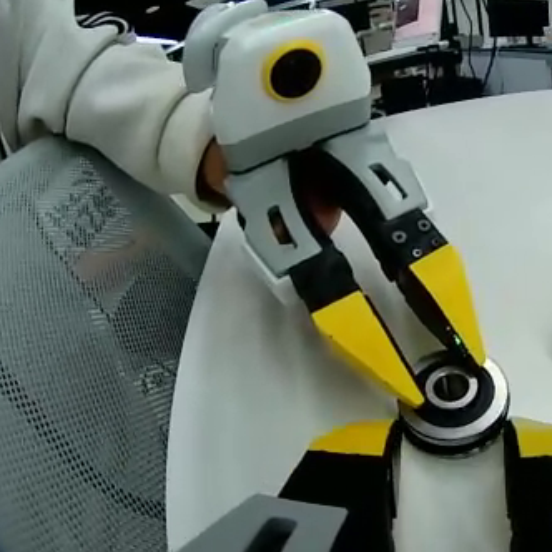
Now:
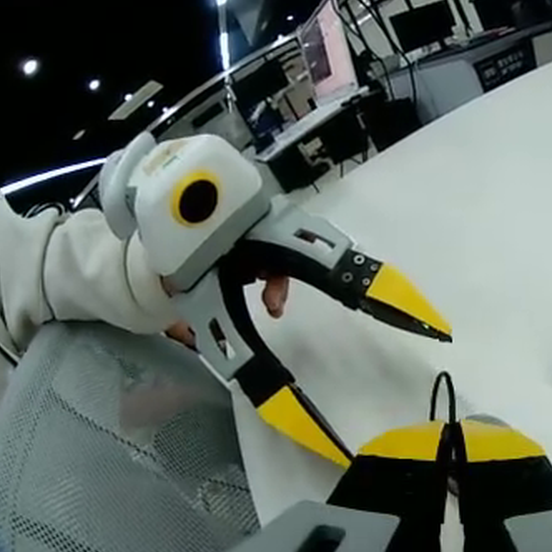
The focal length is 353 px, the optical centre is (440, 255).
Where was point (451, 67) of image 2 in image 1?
[531, 63]
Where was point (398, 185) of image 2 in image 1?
[448, 134]
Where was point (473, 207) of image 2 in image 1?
[517, 170]
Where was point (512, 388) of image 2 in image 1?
[507, 339]
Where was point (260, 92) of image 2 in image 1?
hidden
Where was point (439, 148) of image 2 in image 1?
[499, 117]
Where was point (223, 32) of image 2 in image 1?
out of view
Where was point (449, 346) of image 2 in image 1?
hidden
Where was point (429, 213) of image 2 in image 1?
[471, 164]
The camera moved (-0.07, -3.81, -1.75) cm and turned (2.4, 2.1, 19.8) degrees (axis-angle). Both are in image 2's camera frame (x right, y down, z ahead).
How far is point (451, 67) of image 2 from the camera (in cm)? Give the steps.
Match in image 1: (531, 63)
Lens distortion: too large to triangulate
Depth by eye ≈ 204.3 cm
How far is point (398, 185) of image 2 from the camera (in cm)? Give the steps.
Match in image 1: (448, 134)
Lens distortion: too large to triangulate
Depth by eye ≈ 47.7 cm
